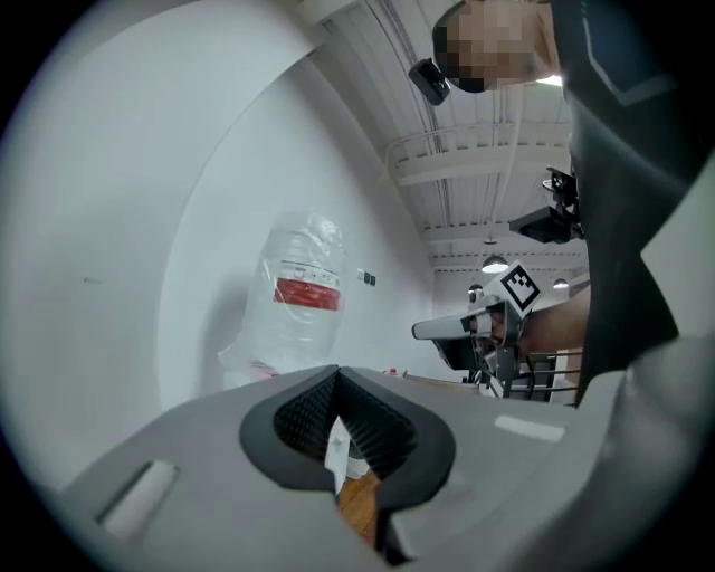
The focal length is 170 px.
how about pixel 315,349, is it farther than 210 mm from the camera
yes
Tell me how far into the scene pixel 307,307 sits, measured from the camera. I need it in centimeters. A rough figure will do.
Roughly 38 cm from the viewpoint.
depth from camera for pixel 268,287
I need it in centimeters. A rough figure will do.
35 cm from the camera.
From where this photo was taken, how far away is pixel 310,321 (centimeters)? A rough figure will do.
I'd estimate 39 cm.
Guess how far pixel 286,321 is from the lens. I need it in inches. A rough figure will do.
The camera is 14 in from pixel 286,321.
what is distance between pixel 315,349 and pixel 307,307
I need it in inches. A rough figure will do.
They're about 5 in apart.
